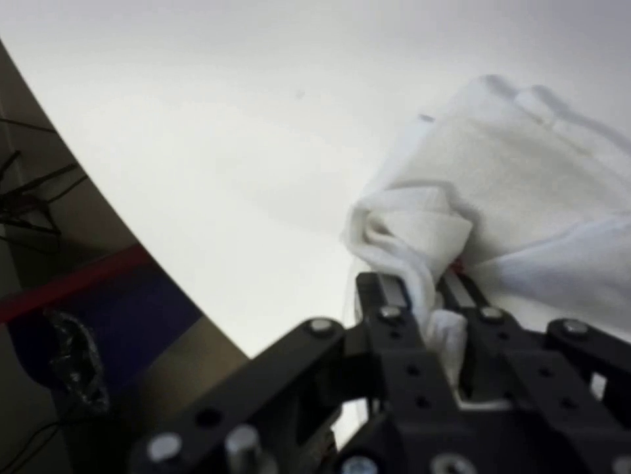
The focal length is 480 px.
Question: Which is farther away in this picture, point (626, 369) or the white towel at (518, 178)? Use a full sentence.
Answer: Looking at point (626, 369) and the white towel at (518, 178), the one further back is the white towel at (518, 178).

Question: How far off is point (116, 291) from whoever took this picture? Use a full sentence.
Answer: From the viewpoint of this photo, point (116, 291) is 116.6 cm away.

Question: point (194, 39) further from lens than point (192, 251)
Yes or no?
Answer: No.

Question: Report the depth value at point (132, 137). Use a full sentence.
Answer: The picture puts point (132, 137) at a depth of 23.1 cm.

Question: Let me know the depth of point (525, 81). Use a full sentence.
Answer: The distance from the camera to point (525, 81) comes out to 14.1 cm.

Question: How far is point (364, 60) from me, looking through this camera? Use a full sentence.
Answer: Measured from the camera, point (364, 60) is 16.1 cm away.

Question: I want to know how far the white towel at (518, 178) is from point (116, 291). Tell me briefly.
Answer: Straight-line distance, the white towel at (518, 178) to point (116, 291): 116.2 cm.

